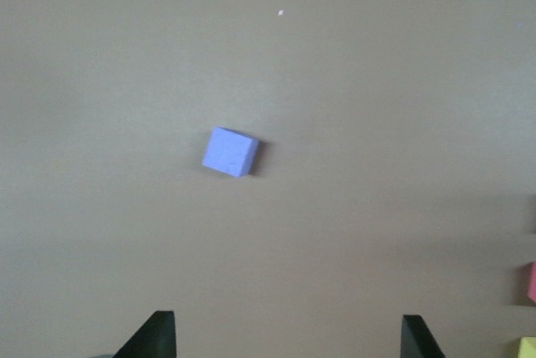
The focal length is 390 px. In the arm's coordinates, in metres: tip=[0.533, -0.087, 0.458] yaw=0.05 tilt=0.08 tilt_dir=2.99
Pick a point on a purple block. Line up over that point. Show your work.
Purple block: at (231, 150)
Where the gripper would land: (329, 206)
Gap right in the picture ≈ -0.140 m
Gap up in the picture ≈ 0.091 m
Picture right, in the arm's axes = (cos(yaw), sin(yaw)) = (cos(0.05), sin(0.05)) = (0.999, 0.050)
Picture up, in the arm's axes = (-sin(yaw), cos(yaw)) = (-0.050, 0.999)
Move = gap right * picture right + gap up * picture up = -0.140 * (0.999, 0.050) + 0.091 * (-0.050, 0.999) = (-0.144, 0.084) m
New position = tip + move = (0.533, -0.087) + (-0.144, 0.084) = (0.389, -0.003) m
Distance to move = sqrt((-0.144)^2 + 0.084^2) = 0.167 m
Lined up already (within 0.02 m)? 0.167 >= 0.02, so no
